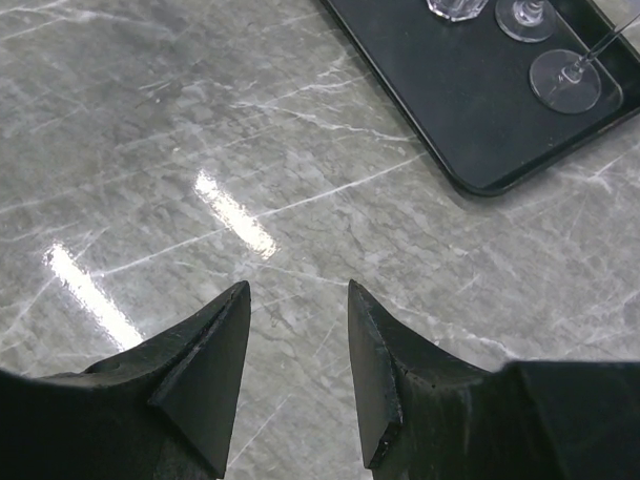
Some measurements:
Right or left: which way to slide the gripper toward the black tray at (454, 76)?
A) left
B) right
B
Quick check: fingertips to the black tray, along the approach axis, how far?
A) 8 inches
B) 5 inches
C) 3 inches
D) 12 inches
D
